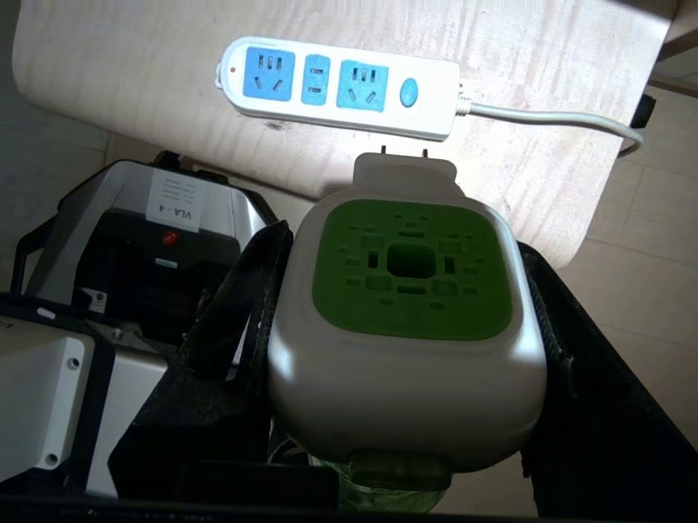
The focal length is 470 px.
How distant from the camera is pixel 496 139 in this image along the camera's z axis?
1.267ft

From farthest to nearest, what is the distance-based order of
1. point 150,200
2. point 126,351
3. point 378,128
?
point 150,200
point 126,351
point 378,128

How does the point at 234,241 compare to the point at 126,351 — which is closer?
the point at 126,351

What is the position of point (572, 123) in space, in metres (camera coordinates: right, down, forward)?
(0.177, -0.109, 0.374)

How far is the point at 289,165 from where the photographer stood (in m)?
0.391

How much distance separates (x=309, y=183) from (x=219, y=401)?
1.071 feet

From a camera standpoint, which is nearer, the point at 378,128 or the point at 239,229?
the point at 378,128

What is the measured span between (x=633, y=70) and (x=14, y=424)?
58.1 centimetres

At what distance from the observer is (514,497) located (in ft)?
3.846

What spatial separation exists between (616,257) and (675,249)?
0.138 m

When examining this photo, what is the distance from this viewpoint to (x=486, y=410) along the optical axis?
0.250 feet

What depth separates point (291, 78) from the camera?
34.9 cm

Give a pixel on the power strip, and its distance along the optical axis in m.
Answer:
(342,87), 0.352 m

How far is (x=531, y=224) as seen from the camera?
395 mm

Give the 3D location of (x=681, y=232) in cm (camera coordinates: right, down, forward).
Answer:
(77.7, -6.7, 110.0)

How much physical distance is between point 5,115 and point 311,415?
1241 millimetres

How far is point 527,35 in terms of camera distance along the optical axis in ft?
1.223

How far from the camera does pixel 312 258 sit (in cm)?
9.3
